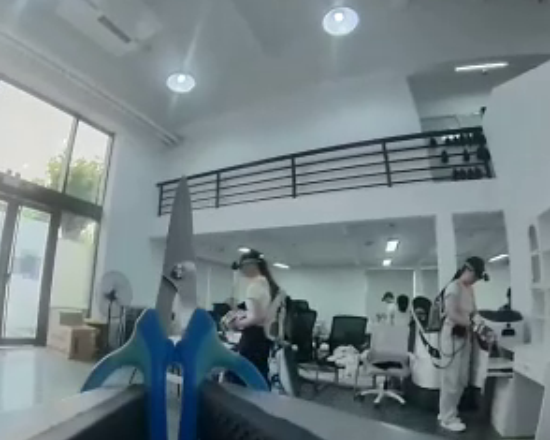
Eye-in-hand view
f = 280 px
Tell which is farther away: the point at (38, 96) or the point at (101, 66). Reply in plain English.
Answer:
Probably the point at (101, 66).
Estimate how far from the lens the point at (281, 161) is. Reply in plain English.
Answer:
That's 5.17 m.
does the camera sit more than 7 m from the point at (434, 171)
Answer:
No
